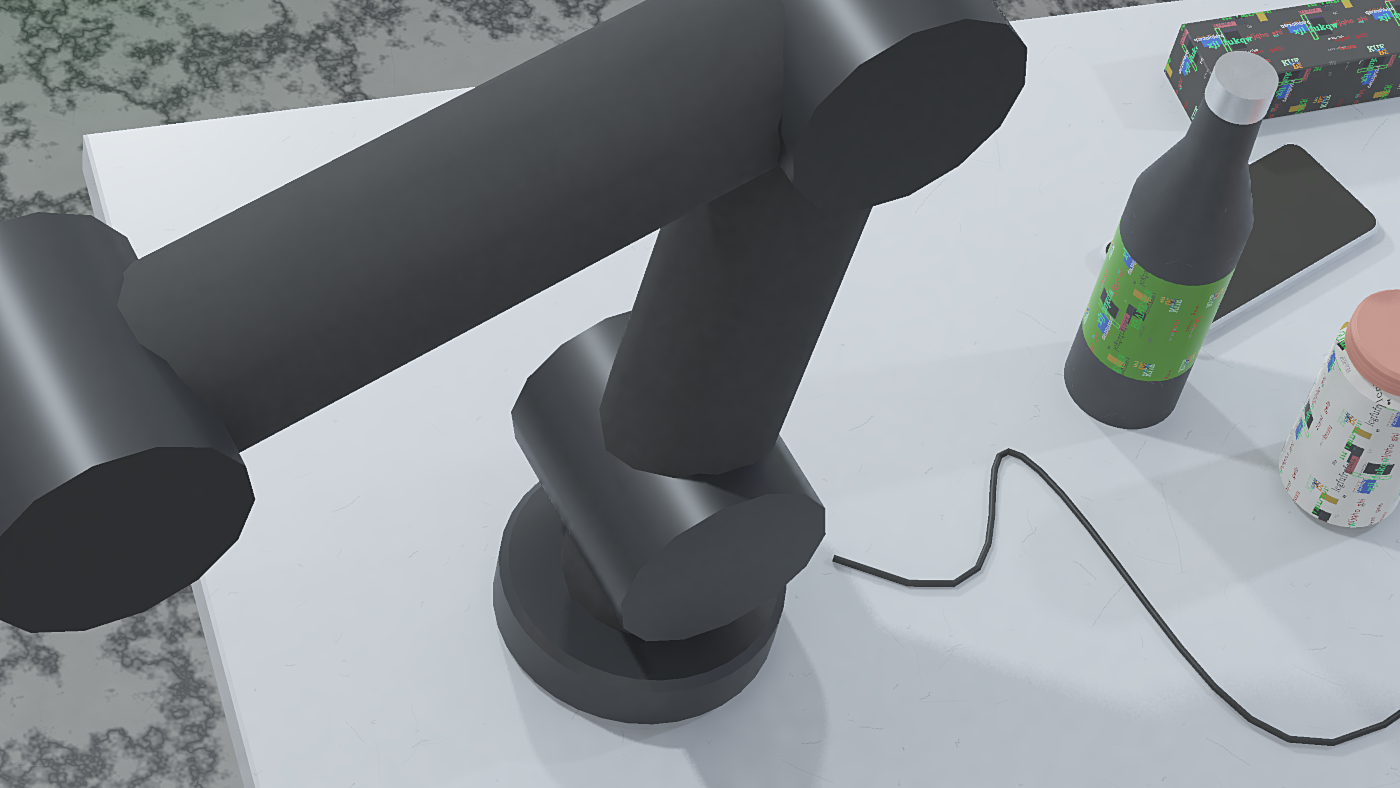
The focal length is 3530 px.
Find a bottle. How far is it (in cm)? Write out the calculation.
Position in the image: (1172, 256)
Endpoints: (1122, 216), (1237, 262)
Size in the image = √((1237 - 1122)² + (262 - 216)²) = 124 px
True size ≈ 5.9 cm
Depth = focal length · true size / size in the image = 3530 · 5.9 / 124 = 168.0 cm
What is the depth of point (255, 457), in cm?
167.9
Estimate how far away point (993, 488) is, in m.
1.73
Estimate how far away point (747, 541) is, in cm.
154.0
